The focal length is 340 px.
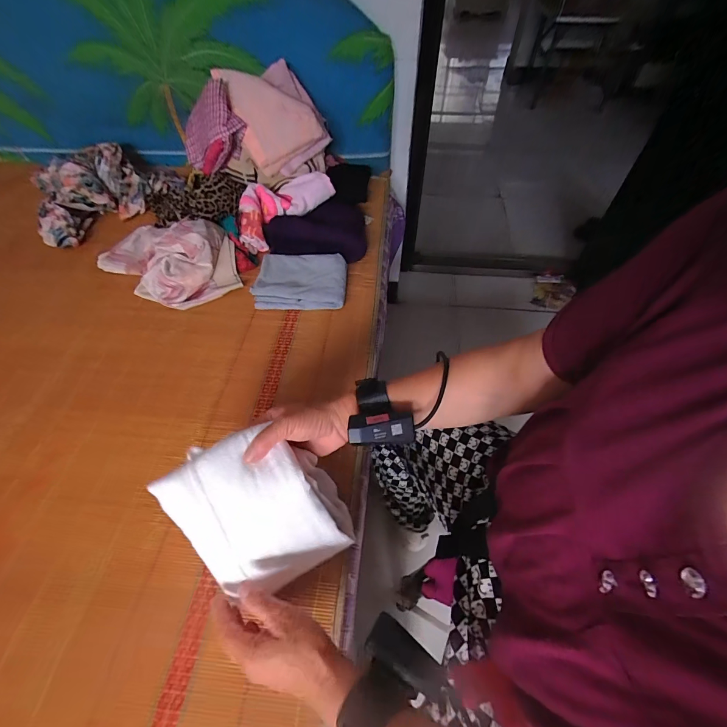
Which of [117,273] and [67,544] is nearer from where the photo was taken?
[67,544]

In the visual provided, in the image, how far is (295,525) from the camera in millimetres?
368

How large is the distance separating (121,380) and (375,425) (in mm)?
498

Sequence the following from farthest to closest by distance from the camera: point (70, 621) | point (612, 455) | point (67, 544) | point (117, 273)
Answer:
point (117, 273) > point (67, 544) > point (70, 621) > point (612, 455)

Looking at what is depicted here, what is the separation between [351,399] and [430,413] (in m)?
0.090

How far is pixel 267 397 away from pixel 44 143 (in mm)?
1100

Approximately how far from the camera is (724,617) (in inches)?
6.16

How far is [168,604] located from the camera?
1.380 ft

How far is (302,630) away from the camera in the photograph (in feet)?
1.034

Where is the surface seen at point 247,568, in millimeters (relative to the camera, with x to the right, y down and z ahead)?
(-126, 222, 373)

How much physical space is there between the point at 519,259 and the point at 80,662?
185.5 cm

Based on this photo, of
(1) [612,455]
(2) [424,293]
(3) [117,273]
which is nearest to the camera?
(1) [612,455]

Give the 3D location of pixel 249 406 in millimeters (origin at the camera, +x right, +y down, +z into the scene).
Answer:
(-189, 71, 571)

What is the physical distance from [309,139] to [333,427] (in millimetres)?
703

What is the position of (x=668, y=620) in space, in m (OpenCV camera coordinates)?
(0.156, 0.131, 0.175)

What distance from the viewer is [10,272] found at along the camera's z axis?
0.769 metres

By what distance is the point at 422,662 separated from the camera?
301 mm

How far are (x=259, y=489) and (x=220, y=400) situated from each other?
26.3 cm

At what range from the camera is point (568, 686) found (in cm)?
20.2

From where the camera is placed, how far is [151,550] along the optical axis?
45.1cm

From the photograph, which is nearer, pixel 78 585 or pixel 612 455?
pixel 612 455

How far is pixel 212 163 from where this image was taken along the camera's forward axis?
79.4cm

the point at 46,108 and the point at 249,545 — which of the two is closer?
the point at 249,545
